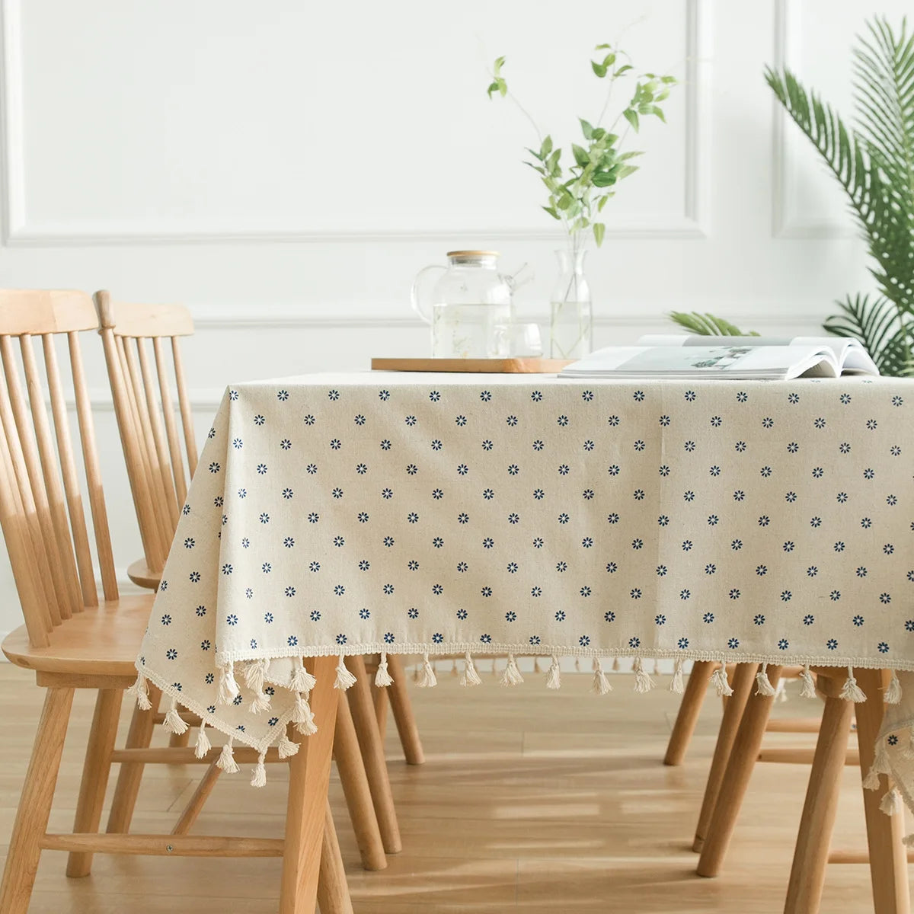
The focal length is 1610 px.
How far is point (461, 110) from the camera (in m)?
3.505
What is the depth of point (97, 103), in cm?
359.5
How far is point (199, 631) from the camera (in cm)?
186.9
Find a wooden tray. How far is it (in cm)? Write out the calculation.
Location: (474, 364)
Opposite edges: (371, 364), (568, 364)
Span in pixels = 568 - 371 = 197 px
Actual span ≈ 28.0 cm
Depth = focal length * actual span / span in pixels = 1610 * 28.0 / 197 = 228.8 cm
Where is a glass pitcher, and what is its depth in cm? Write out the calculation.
Location: (466, 305)
Opposite edges: (460, 357), (474, 250)
Span in pixels = sqrt((474 - 460)^2 + (357 - 250)^2) = 108 px
Actual span ≈ 16.7 cm
Depth = focal length * actual span / span in pixels = 1610 * 16.7 / 108 = 249.0 cm
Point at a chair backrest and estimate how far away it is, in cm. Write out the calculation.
Location: (151, 412)
Opposite edges: (138, 305), (160, 571)
Span in pixels = sqrt((160 - 138)^2 + (571 - 305)^2) = 267 px
Actual span ≈ 45.3 cm
Depth = focal length * actual span / span in pixels = 1610 * 45.3 / 267 = 273.2 cm
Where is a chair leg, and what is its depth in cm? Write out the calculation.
Location: (736, 780)
Opposite edges: (704, 874), (772, 666)
Span in pixels = sqrt((772 - 704)^2 + (874 - 666)^2) = 219 px
Actual span ≈ 32.1 cm
Depth = focal length * actual span / span in pixels = 1610 * 32.1 / 219 = 236.0 cm
